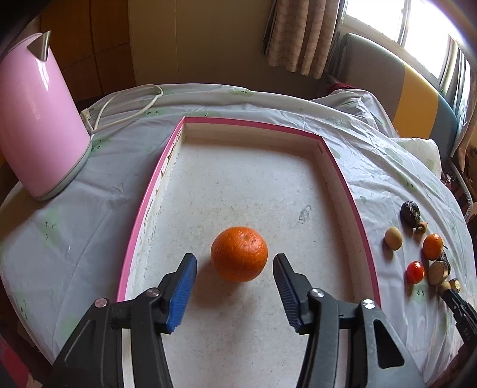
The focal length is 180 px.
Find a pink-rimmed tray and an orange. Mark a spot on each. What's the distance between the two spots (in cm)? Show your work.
Pink-rimmed tray: pixel (155, 178), depth ≈ 14.9 cm
Orange: pixel (239, 254), depth ≈ 10.9 cm
Offset in the image plane ≈ 9.0 cm
Depth offset = 14.9 − 10.9 = 4.0 cm
Distance = √(offset in the image plane² + depth offset²) = √(9.0² + 4.0²) = 9.8 cm
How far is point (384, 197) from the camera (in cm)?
21.3
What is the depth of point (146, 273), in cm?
12.7
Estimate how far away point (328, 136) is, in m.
0.276
